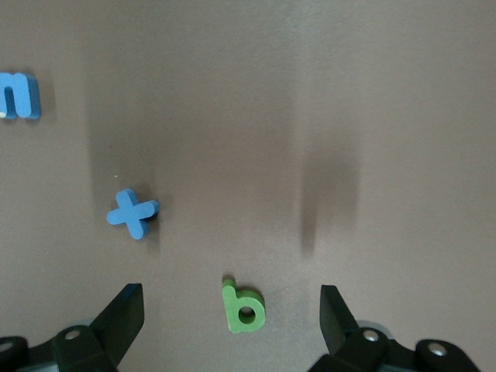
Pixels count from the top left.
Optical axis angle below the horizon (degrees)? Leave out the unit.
80
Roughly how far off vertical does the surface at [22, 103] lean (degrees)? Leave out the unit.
83
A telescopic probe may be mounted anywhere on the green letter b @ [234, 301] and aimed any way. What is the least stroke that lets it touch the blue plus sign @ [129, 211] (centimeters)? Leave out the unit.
5.4
